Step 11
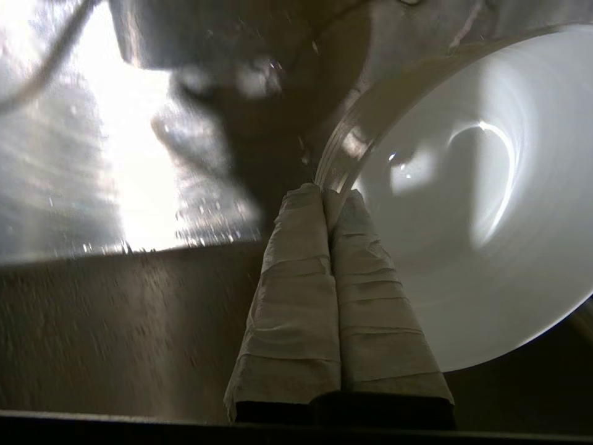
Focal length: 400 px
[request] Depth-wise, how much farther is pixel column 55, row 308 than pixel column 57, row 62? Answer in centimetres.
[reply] 4.7
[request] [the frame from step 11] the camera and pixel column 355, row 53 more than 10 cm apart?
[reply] yep
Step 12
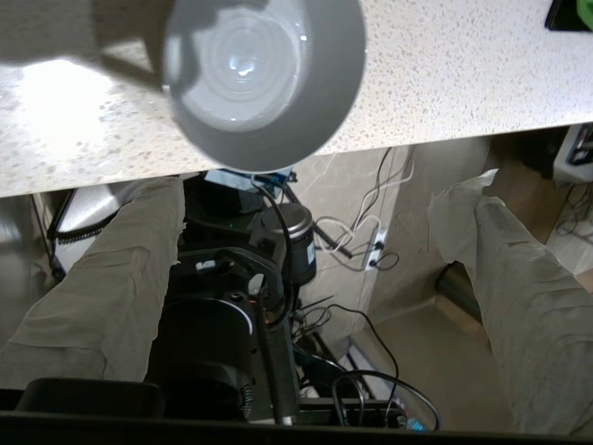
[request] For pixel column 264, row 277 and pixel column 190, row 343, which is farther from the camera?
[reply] pixel column 264, row 277
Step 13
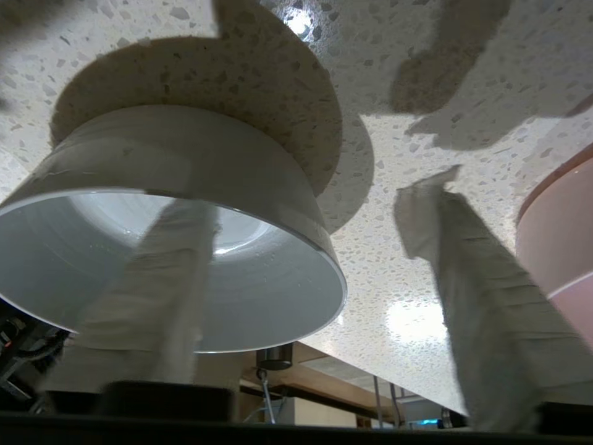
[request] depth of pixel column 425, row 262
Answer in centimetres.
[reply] 22.2
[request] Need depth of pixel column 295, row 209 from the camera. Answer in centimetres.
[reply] 11.9
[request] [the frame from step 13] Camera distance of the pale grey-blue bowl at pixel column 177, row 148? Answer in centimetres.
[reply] 11.1
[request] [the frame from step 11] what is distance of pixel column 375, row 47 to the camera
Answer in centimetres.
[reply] 20.7
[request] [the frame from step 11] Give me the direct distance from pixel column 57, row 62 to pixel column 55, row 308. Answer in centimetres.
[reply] 13.2
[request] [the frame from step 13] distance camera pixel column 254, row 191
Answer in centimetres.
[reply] 11.1
